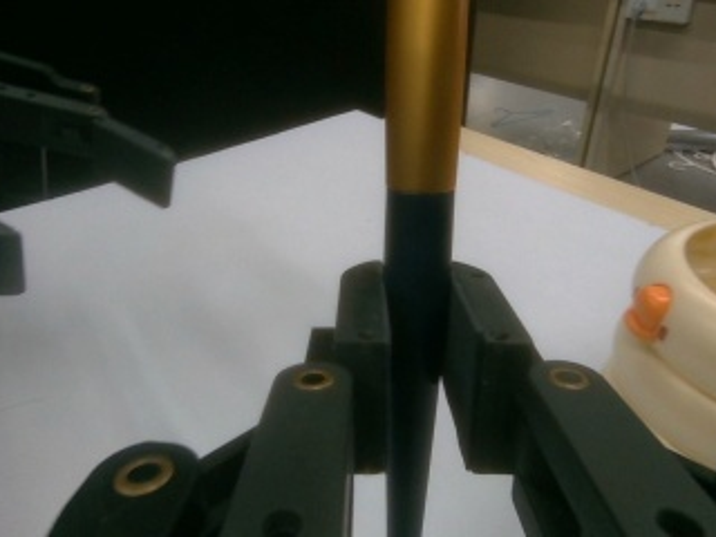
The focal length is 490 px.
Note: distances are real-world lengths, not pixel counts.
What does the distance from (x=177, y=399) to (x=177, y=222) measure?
0.646 feet

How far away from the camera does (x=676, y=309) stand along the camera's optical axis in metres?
0.167

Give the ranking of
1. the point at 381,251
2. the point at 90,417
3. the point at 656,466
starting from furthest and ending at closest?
the point at 381,251 → the point at 90,417 → the point at 656,466

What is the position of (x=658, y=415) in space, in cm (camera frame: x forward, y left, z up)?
(18.5, -11.7, -5.7)

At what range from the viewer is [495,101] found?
2324mm

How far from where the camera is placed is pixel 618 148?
156.7 cm

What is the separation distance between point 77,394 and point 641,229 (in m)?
0.404

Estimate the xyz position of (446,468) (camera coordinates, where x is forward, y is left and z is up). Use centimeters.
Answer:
(22.4, -4.1, -9.3)

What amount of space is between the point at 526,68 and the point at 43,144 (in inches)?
65.12

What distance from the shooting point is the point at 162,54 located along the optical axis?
2.628 ft

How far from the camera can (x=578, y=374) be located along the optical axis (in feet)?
0.224

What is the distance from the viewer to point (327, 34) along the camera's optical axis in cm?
102.8

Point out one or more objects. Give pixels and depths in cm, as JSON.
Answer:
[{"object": "thin pointed brush", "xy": [419, 224], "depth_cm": 7.8}]

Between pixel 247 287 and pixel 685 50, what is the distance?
4.526 ft

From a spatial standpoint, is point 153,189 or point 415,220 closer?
point 415,220

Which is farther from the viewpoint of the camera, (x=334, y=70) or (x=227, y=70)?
(x=334, y=70)

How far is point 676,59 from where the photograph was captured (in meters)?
1.235

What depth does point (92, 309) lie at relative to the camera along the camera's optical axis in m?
0.333
